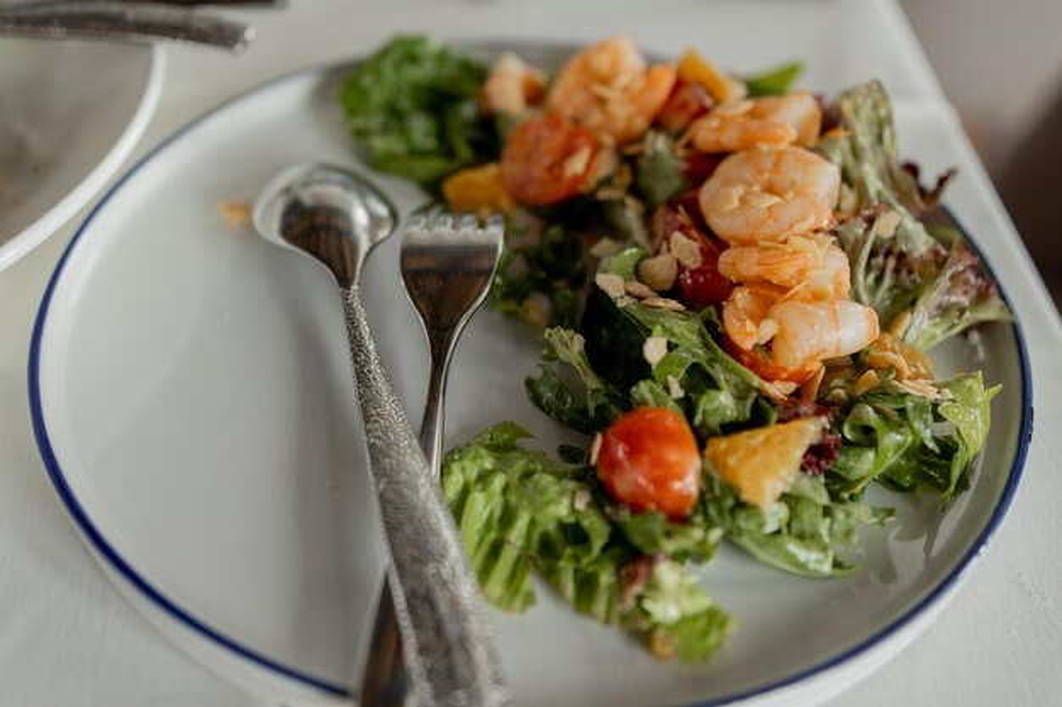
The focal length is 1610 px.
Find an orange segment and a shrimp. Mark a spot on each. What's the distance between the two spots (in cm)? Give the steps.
Orange segment: at (762, 458), depth ≈ 39.9 cm
Shrimp: at (769, 195), depth ≈ 44.9 cm
Difference in the image plane ≈ 7.1 cm
Depth difference = 44.9 − 39.9 = 5.0 cm
Straight-line distance = √(difference in the image plane² + depth difference²) = √(7.1² + 5.0²) = 8.7 cm
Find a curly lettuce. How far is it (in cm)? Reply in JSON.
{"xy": [579, 545], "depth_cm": 40.2}
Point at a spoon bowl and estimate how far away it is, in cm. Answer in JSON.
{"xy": [326, 217], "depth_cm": 50.9}
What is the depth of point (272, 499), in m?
0.421
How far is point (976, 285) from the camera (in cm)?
47.3
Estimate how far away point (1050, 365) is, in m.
0.493
